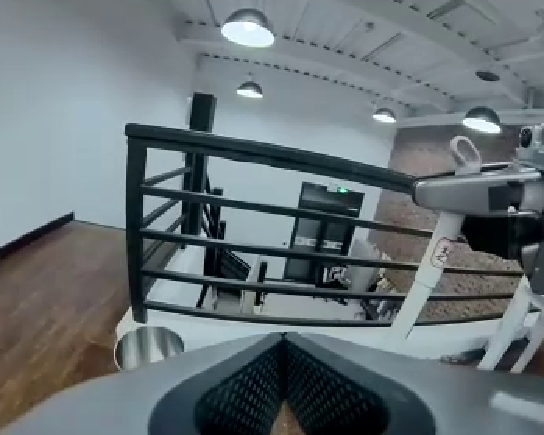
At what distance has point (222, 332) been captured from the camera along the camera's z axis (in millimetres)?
1064

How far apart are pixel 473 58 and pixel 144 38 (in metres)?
4.301

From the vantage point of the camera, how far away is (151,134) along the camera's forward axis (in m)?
0.763

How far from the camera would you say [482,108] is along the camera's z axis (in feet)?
7.099

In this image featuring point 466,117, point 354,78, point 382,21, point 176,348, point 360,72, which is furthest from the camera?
point 354,78

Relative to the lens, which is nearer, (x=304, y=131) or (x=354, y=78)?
(x=354, y=78)

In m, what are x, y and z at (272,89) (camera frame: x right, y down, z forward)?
(-0.008, -3.216, 5.488)

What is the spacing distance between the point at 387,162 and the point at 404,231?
6.267 m

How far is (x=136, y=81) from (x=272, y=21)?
226.8cm

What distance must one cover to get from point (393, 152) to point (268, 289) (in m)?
6.777

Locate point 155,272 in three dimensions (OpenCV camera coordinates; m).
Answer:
(-0.500, 0.232, 0.932)

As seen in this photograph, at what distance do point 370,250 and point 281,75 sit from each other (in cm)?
522.8

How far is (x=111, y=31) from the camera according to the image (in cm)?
180.4

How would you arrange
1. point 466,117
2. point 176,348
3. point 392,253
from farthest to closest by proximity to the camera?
point 392,253 → point 466,117 → point 176,348

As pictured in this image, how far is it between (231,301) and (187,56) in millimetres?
5589

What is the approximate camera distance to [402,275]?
515.1 cm

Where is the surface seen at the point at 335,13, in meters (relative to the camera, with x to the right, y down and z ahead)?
(0.852, -2.779, 2.538)

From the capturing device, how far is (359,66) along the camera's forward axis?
12.579 ft

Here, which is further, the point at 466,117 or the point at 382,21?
the point at 466,117

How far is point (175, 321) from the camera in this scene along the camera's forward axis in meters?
1.063

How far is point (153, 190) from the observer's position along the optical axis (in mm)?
838

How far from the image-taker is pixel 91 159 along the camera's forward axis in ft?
7.114

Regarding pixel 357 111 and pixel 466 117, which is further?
pixel 357 111
